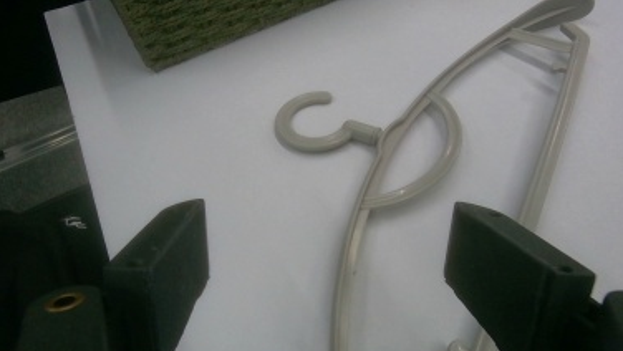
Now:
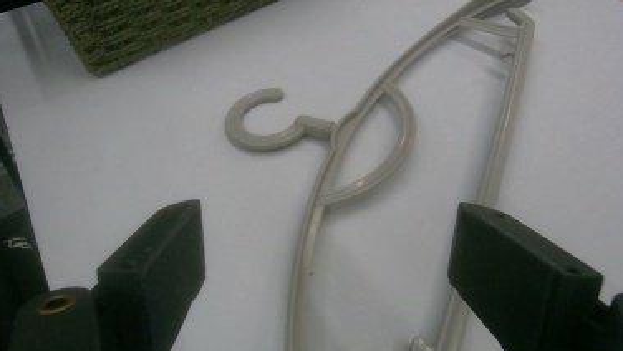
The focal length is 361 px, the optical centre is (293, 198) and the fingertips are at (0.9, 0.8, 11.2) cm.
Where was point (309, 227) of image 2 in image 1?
[354, 229]
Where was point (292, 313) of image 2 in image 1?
[337, 309]
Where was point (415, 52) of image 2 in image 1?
[464, 62]
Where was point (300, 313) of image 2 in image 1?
[344, 310]
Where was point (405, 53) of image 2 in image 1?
[454, 64]
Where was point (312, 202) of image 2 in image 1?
[357, 205]
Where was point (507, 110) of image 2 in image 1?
[556, 126]
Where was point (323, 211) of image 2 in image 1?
[368, 214]
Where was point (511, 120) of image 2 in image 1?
[559, 136]
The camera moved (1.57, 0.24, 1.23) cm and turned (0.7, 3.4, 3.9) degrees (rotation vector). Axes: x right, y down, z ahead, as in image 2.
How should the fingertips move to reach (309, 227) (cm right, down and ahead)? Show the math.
Same point in image 1: (354, 229)
Lens distortion: small
With the camera's turn undone = (354, 229) rotated by (-0.7, -3.4, -3.9) degrees = (334, 230)
Parallax in x = 334 − 309 = 25 px
Pixels from centre = 334 − 293 = 41 px
Depth = (focal length × move right − pixels from centre × move ahead) / parallax = (361 × 1.57 − 41 × 1.23) / 25 = (566.77 − 50.43) / 25 = 516.34 / 25 = 20.7 cm
Right of the camera = (x − centre x) × depth / focal length = (309 − 293) × 20.7 / 361 = 0.9 cm
Down from the camera = (y − centre y) × depth / focal length = (227 − 198) × 20.7 / 361 = 1.7 cm
Offset = (right, down, depth) − fingertips = (0.9, 1.7, 20.7) − (0.9, 0.8, 11.2) = (0.0, 0.9, 9.5) cm
If I closed now, would that point be between the fingertips? no
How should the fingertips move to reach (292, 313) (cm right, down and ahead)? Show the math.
Same point in image 1: (337, 309)
Lens distortion: small
With the camera's turn undone = (337, 309) rotated by (-0.7, -3.4, -3.9) degrees = (323, 311)
Parallax in x = 323 − 292 = 31 px
Pixels from centre = 323 − 293 = 30 px
Depth = (focal length × move right − pixels from centre × move ahead) / parallax = (361 × 1.57 − 30 × 1.23) / 31 = (566.77 − 36.9) / 31 = 529.87 / 31 = 17.1 cm
Right of the camera = (x − centre x) × depth / focal length = (292 − 293) × 17.1 / 361 = 0.0 cm
Down from the camera = (y − centre y) × depth / focal length = (313 − 198) × 17.1 / 361 = 5.4 cm
Offset = (right, down, depth) − fingertips = (0.0, 5.4, 17.1) − (0.9, 0.8, 11.2) = (-0.9, 4.6, 5.9) cm
If I closed now, would that point be between the fingertips? no
